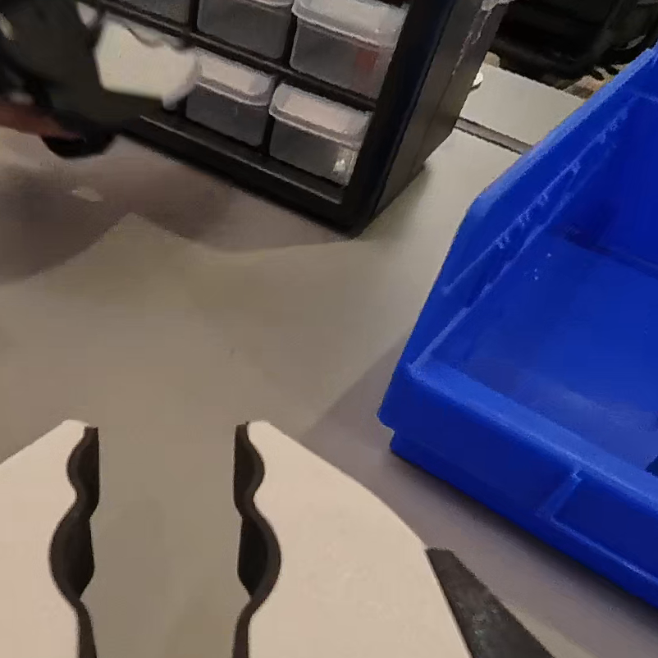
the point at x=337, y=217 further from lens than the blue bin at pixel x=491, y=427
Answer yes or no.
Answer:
Yes
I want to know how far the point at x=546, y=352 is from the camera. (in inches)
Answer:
Roughly 14.5 in.
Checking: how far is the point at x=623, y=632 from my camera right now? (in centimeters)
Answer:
The camera is 24.0 cm from the point at x=623, y=632.
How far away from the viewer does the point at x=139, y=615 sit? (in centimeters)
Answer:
Somewhere near 18.5 cm.
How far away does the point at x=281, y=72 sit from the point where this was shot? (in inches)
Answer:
Its depth is about 15.4 in.
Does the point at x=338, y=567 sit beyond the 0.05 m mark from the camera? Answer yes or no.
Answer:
Yes
